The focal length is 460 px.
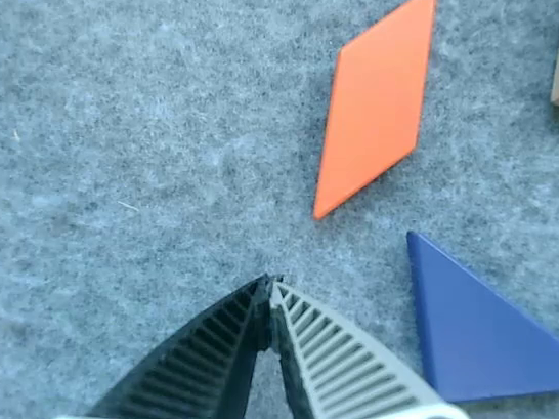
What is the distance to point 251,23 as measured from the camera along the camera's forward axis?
140 millimetres

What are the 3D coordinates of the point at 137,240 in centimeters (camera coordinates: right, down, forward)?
(-4.1, 0.9, 13.5)

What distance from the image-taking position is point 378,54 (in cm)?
12.7

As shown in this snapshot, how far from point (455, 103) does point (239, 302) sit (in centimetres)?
8.4

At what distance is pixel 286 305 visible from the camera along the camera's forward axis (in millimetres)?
111

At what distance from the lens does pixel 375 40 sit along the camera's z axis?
12.7 cm

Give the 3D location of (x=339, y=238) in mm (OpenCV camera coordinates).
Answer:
(17, 8, 131)

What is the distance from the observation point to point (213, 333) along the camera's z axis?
10.3cm

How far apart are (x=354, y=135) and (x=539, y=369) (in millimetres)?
77

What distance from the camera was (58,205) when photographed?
13.7 centimetres

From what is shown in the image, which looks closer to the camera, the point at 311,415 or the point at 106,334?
the point at 311,415

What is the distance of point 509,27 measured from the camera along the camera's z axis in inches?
5.32

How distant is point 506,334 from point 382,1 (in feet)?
0.329

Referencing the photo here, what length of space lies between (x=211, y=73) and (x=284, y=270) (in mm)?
62

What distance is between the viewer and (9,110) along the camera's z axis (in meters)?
0.141

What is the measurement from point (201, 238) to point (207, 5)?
69 mm

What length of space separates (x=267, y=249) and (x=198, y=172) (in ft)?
0.099

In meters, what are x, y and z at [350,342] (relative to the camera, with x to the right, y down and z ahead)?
(0.015, 0.028, 0.095)

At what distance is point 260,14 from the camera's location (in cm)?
14.0

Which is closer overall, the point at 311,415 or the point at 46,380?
the point at 311,415
